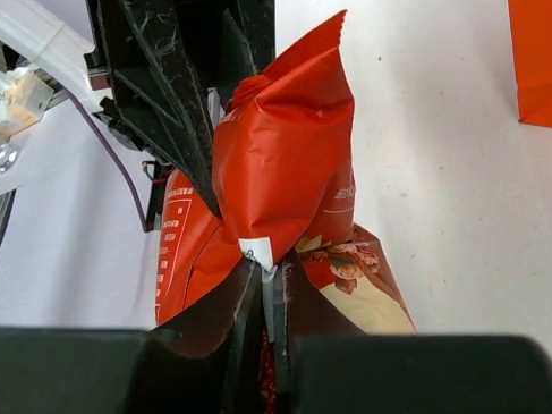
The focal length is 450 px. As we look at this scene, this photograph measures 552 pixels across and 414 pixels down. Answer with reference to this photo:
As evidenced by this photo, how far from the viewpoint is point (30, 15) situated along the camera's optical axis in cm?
46.7

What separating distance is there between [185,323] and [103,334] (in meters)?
0.05

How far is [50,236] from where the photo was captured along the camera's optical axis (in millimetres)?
760

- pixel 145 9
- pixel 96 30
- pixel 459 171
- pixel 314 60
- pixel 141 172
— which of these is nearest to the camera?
pixel 314 60

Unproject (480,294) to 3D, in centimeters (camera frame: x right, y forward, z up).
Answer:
(16.9, 36.0, -7.2)

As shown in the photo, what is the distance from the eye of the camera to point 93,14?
19.3 cm

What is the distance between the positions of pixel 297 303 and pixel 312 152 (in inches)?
1.85

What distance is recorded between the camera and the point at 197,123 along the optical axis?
17.4cm

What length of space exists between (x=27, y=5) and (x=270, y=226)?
479mm

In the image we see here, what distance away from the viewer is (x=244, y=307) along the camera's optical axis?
0.300 feet

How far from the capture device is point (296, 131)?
0.394 ft

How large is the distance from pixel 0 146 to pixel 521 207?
1093 millimetres

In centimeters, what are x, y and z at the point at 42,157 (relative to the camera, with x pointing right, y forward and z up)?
(-48.0, 92.4, 10.3)

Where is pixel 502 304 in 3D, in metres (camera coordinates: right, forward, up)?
(0.182, 0.348, -0.078)

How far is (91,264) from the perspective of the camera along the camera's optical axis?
65.9 cm

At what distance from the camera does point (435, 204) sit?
418 millimetres

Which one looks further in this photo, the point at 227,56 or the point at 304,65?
the point at 227,56

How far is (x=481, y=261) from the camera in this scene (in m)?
0.37

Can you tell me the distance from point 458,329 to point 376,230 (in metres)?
0.12

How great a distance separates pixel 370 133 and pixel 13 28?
39.2 centimetres

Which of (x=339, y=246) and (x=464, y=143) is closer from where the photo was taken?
(x=339, y=246)

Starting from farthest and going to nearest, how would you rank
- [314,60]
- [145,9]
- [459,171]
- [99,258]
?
[99,258] → [459,171] → [145,9] → [314,60]

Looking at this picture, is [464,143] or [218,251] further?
[464,143]
